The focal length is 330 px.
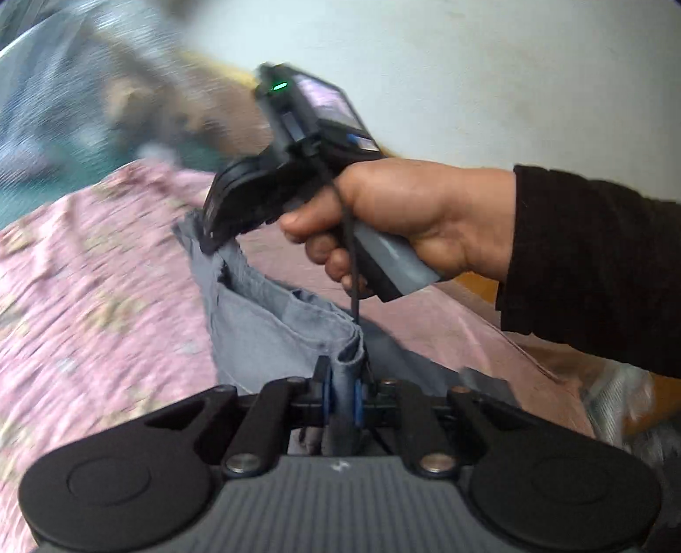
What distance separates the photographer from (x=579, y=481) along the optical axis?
42 mm

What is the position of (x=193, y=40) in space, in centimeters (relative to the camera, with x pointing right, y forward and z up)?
(-35.0, 56.2, 57.5)

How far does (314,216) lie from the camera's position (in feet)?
0.736

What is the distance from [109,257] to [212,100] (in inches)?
18.05

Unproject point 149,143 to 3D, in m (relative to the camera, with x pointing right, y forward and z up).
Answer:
(-0.395, 0.547, 0.282)

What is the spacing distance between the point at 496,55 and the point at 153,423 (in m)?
0.861

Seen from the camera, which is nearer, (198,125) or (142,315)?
(142,315)

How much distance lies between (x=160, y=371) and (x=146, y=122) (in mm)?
544

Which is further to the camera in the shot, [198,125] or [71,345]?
[198,125]

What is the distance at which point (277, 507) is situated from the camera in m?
0.045

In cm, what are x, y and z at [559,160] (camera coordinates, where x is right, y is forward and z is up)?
(56.4, 65.4, 30.8)

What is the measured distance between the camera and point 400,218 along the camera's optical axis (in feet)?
0.677

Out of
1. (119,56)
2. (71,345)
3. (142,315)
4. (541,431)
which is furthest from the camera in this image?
(119,56)

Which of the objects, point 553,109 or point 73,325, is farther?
point 553,109

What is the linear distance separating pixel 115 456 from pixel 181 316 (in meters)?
0.292

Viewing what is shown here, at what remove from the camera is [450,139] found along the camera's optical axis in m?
0.676

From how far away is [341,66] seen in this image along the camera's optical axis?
2.060 feet

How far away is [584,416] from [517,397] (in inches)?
17.42

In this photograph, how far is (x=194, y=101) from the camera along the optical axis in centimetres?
57.3

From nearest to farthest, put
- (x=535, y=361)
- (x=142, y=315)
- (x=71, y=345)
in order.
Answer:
(x=71, y=345), (x=142, y=315), (x=535, y=361)

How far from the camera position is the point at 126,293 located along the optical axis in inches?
11.72

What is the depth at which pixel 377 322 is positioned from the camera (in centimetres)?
52.5

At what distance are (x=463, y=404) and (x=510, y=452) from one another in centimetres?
2.5
